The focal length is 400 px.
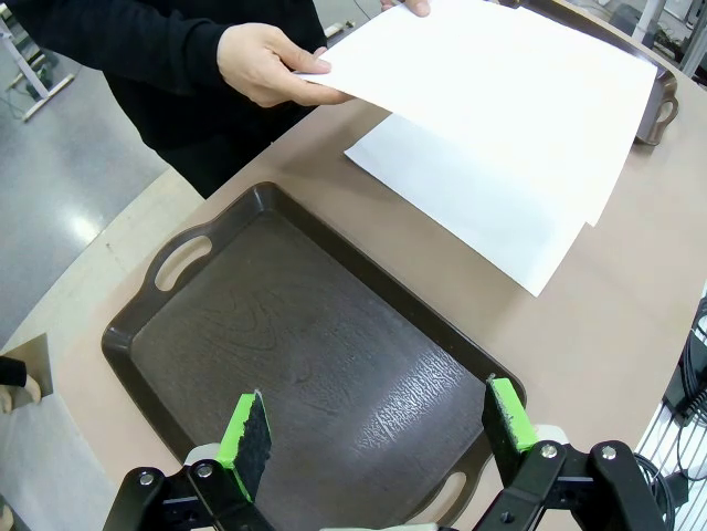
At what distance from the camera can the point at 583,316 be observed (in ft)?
1.32

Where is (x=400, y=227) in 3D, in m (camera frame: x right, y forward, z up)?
(0.055, 0.459, 0.049)

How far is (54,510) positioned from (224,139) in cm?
154.6

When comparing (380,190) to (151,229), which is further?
(151,229)

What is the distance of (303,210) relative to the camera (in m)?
0.45

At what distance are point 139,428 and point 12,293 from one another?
1.75 metres

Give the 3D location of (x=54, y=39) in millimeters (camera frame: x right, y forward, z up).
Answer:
(-368, 332, 284)

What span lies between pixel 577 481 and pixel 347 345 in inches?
12.99

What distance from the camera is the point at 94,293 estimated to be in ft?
4.59

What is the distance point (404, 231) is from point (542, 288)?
0.17 meters

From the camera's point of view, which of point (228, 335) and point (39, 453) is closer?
point (228, 335)

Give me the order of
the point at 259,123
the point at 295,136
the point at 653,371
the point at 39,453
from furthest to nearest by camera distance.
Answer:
the point at 39,453 > the point at 259,123 > the point at 295,136 > the point at 653,371

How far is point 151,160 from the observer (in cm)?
164.7

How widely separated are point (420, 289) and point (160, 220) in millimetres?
1405

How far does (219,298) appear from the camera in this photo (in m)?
0.43

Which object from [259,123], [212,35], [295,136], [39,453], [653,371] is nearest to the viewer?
[212,35]

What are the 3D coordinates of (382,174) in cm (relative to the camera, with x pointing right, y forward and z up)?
(3.8, 49.1, 11.9)

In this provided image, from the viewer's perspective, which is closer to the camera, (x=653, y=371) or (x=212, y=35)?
(x=212, y=35)

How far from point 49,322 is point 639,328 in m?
1.92

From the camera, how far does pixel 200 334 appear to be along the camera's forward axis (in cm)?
41.7

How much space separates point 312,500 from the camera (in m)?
0.34

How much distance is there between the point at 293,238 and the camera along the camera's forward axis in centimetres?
45.6

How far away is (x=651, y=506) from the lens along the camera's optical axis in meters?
0.06
